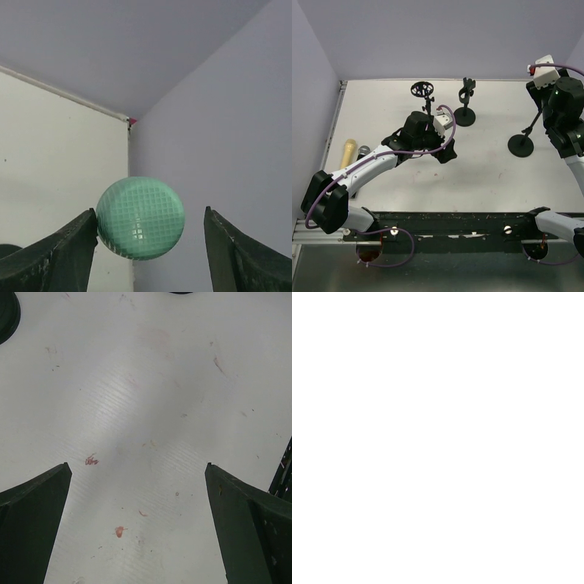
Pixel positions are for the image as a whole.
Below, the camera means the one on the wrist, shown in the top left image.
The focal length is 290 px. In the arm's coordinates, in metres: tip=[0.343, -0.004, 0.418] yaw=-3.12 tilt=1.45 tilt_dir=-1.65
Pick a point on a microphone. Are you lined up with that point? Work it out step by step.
Microphone: at (140, 218)
Where the gripper would land if it went straight down: (150, 216)
Error right in the image ≈ -0.013 m
Error up in the image ≈ -0.008 m
Image right, in the arm's axes = (cos(yaw), sin(yaw)) = (cos(-3.12), sin(-3.12)) = (-1.000, -0.022)
Image up, in the arm's axes = (-sin(yaw), cos(yaw)) = (0.022, -1.000)
Move = error right · image right + error up · image up = -0.013 · (-1.000, -0.022) + (-0.008) · (0.022, -1.000) = (0.013, 0.008) m
New position = tip + move = (0.343, -0.004) + (0.013, 0.008) = (0.356, 0.004) m
Length of the move = √(0.013² + 0.008²) = 0.015 m
Lined up (within 0.02 m)? 0.015 < 0.02, so yes
